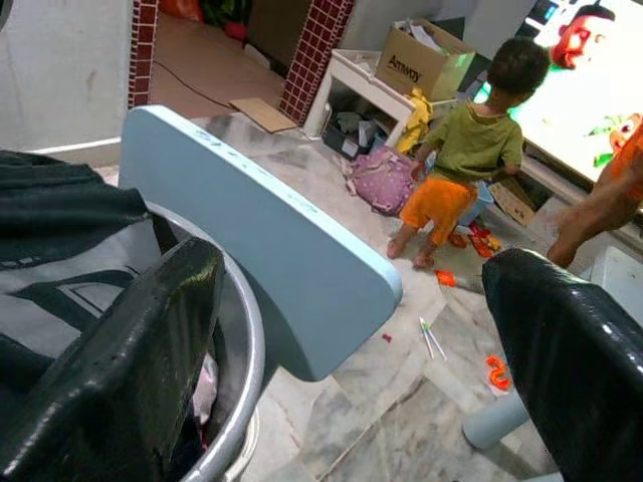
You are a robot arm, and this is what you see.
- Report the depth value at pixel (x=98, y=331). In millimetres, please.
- roughly 62 mm
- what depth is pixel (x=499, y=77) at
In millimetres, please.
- roughly 1136 mm
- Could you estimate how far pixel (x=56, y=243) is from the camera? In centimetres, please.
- roughly 31.5 cm
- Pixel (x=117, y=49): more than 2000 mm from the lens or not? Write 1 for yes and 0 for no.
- 0
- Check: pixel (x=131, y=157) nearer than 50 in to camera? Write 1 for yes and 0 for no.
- 1
